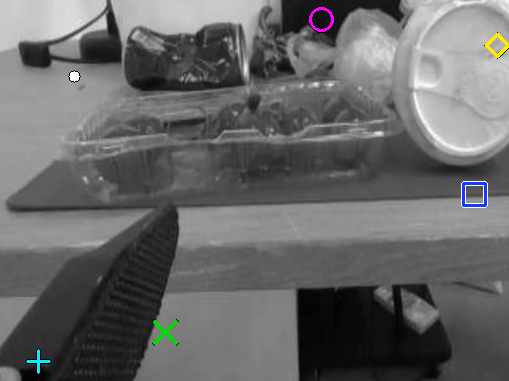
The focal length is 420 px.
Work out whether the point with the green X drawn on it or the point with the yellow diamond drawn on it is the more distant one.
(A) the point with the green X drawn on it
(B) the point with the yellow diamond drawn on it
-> (A) the point with the green X drawn on it
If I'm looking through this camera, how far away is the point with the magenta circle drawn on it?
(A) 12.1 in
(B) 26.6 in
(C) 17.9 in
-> (B) 26.6 in
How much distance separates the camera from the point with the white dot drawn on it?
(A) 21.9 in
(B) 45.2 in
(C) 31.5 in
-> (A) 21.9 in
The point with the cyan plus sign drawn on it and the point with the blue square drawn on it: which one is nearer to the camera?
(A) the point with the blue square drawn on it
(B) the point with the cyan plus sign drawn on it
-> (B) the point with the cyan plus sign drawn on it
